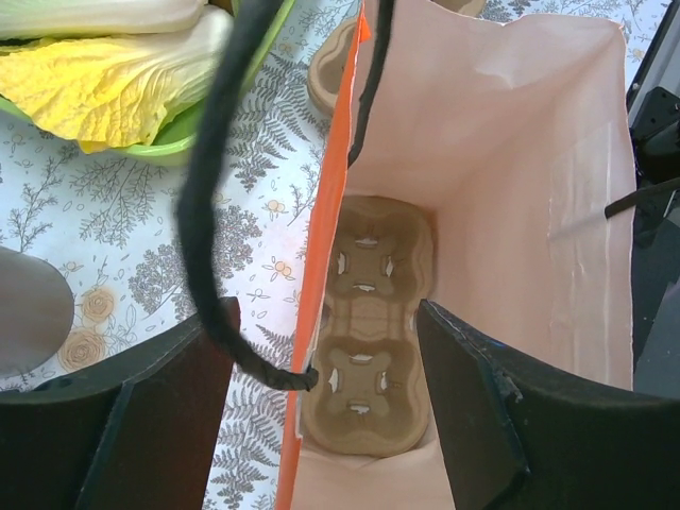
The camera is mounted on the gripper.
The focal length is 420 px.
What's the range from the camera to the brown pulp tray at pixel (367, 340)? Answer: 14.5 in
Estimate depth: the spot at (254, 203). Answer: 16.0 in
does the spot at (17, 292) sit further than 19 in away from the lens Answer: No
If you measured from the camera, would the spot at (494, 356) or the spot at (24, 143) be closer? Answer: The spot at (494, 356)
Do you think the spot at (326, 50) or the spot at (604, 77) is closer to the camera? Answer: The spot at (604, 77)
